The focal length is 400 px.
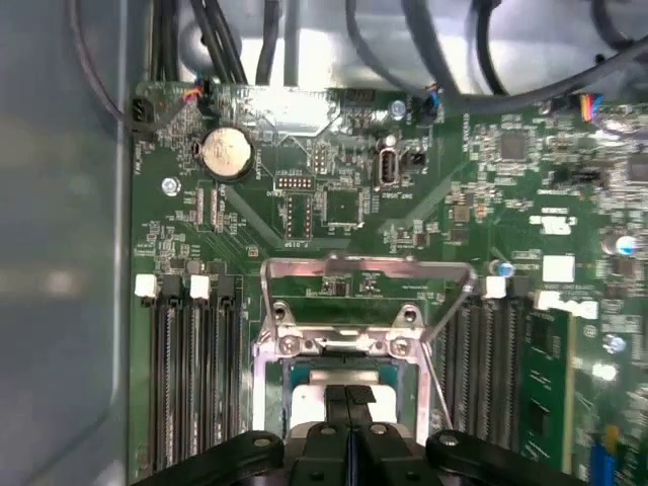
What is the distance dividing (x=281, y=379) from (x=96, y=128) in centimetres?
12.2

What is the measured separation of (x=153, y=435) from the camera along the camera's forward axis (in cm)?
17.0

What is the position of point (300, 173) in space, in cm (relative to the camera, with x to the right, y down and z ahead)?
(-1.0, -3.2, 17.3)

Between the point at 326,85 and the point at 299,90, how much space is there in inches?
0.79

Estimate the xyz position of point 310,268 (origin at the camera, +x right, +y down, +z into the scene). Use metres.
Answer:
(-0.005, 0.009, 0.174)

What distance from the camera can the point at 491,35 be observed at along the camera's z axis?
188mm

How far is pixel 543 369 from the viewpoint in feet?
0.521

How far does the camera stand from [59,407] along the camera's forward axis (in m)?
0.127

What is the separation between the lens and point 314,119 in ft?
0.569

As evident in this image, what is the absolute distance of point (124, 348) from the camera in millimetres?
168

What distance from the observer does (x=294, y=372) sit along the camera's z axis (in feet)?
0.551

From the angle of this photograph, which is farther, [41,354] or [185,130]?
[185,130]

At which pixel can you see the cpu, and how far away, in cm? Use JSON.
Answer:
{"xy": [301, 402], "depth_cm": 16.5}

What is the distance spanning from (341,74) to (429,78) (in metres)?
0.041

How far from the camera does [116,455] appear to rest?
166 mm

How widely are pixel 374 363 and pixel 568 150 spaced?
129 mm

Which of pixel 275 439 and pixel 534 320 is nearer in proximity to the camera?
pixel 275 439

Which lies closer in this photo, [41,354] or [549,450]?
[41,354]
